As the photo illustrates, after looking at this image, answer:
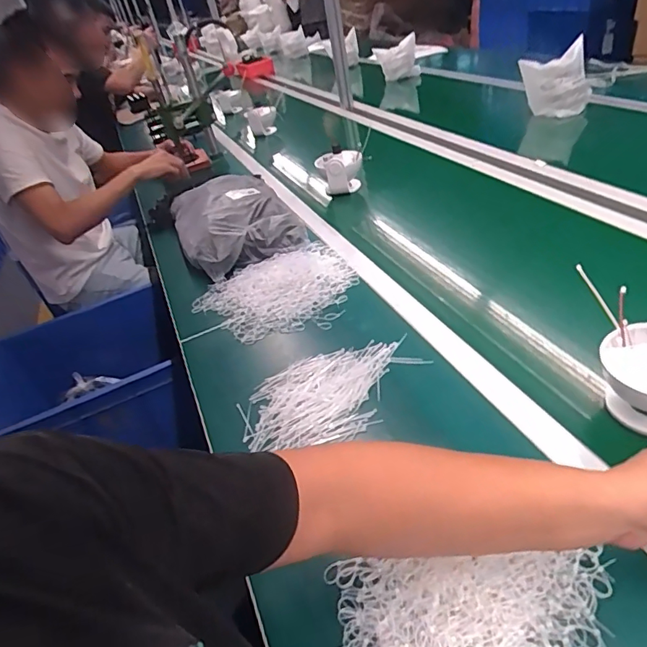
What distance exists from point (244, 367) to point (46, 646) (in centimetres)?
56.1

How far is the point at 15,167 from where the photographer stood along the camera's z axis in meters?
1.210

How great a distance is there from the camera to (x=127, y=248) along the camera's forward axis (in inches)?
60.46

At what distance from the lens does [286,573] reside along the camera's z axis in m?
0.491

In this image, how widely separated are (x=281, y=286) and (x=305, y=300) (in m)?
0.062

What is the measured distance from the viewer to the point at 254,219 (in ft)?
3.367

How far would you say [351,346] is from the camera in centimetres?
73.5

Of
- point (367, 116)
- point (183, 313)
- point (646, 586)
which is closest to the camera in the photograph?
point (646, 586)

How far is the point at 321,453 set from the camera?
0.398m

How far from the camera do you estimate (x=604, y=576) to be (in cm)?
42.9

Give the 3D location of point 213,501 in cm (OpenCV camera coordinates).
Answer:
(-7.2, 11.7, 31.8)

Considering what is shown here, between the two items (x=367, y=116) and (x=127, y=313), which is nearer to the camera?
(x=127, y=313)

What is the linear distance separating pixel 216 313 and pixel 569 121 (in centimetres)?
112.7

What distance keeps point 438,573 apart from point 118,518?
291 millimetres

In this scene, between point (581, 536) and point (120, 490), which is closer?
point (120, 490)

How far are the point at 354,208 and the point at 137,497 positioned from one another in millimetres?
1068

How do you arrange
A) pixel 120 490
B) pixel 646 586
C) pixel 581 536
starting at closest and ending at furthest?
pixel 120 490 → pixel 581 536 → pixel 646 586

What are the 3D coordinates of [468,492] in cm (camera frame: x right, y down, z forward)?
(11.5, 13.4, 38.4)

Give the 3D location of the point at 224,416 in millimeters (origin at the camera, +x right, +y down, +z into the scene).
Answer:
(-142, 134, 696)

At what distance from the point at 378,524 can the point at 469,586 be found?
10.6cm

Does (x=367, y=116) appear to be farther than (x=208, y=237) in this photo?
Yes

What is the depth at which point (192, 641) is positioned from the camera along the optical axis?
0.896 feet

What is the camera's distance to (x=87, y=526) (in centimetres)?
24.7
